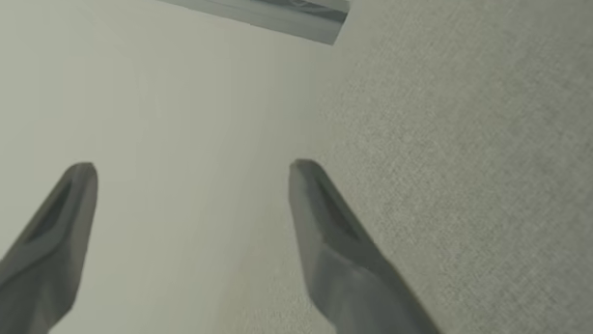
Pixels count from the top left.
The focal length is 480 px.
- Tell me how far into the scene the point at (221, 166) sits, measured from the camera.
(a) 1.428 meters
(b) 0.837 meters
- b
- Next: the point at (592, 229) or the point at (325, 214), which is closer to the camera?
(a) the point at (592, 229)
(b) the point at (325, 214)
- b
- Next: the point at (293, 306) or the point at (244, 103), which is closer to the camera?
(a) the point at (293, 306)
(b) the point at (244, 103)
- a
